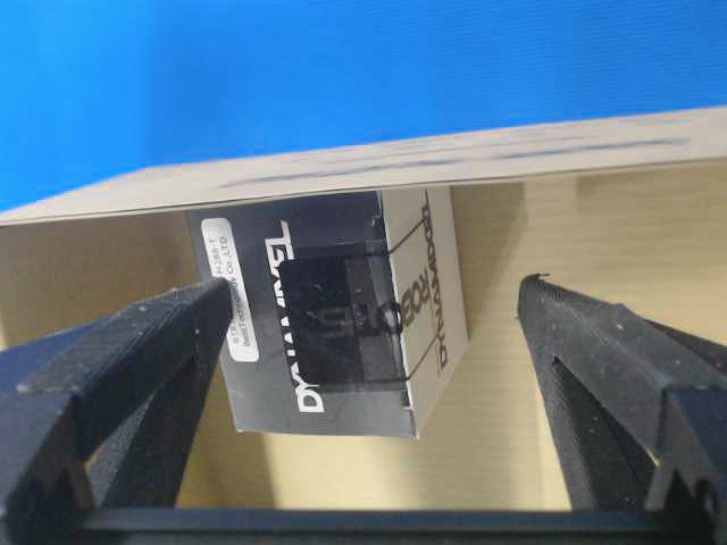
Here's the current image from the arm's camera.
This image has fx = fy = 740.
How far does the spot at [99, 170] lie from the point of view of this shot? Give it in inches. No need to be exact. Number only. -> 9
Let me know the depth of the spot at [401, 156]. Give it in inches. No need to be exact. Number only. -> 6
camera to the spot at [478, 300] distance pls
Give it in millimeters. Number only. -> 202
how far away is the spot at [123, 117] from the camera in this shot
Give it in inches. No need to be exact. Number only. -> 9
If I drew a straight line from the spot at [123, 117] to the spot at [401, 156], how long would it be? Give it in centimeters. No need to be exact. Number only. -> 10
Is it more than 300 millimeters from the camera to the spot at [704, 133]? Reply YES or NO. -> NO
